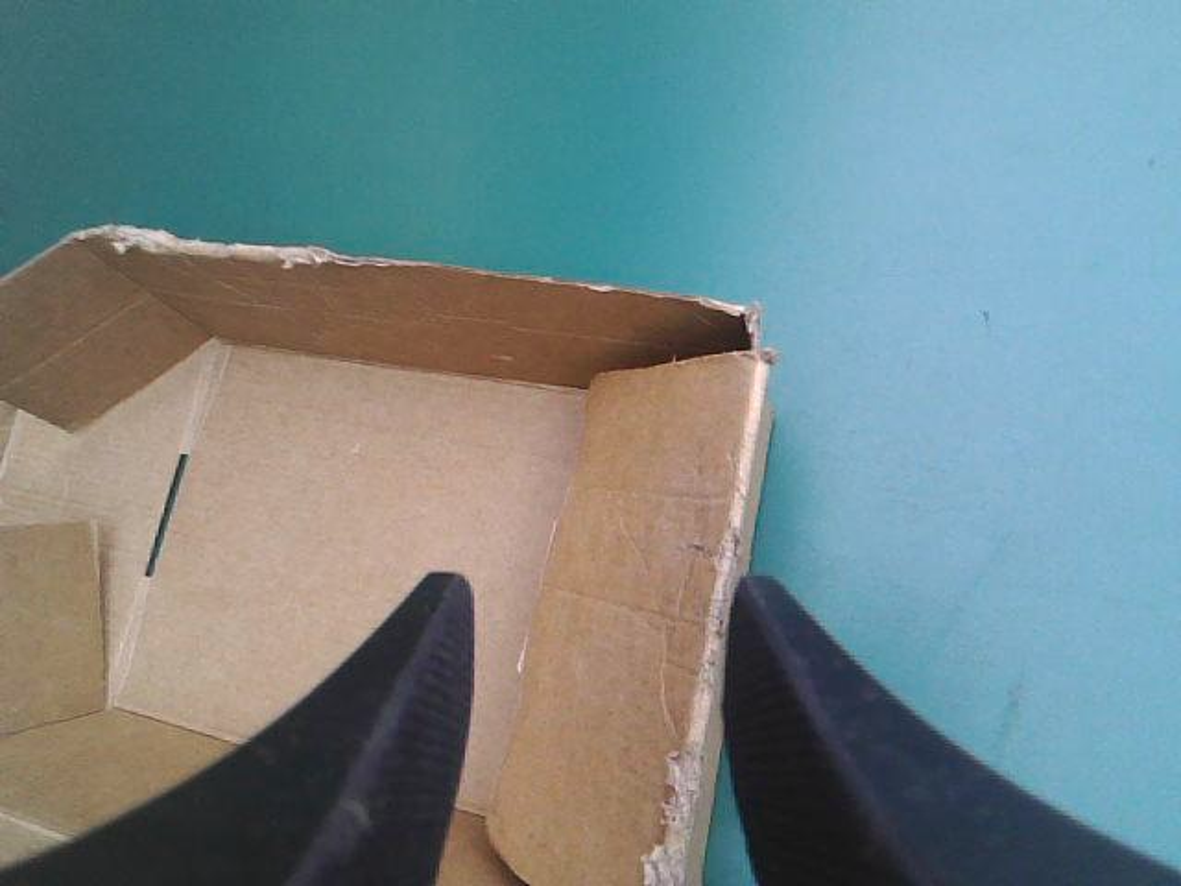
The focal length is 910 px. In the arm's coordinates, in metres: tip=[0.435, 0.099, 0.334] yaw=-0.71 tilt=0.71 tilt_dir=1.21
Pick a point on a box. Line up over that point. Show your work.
Box: pixel (351, 425)
Going straight down, the gripper lands at: (769, 667)
Error right in the image ~ -0.177 m
Error up in the image ~ 0.100 m
Image right, in the arm's axes = (cos(yaw), sin(yaw)) = (cos(-0.71), sin(-0.71)) = (0.758, -0.652)
Image up, in the arm's axes = (-sin(yaw), cos(yaw)) = (0.652, 0.758)
Move = error right * image right + error up * image up = -0.177 * (0.758, -0.652) + 0.100 * (0.652, 0.758) = (-0.069, 0.191) m
New position = tip + move = (0.435, 0.099) + (-0.069, 0.191) = (0.366, 0.290) m
Length of the move = sqrt((-0.069)**2 + 0.191**2) = 0.203 m
Lined up before the move (within 0.02 m)? 0.203 >= 0.02, so no
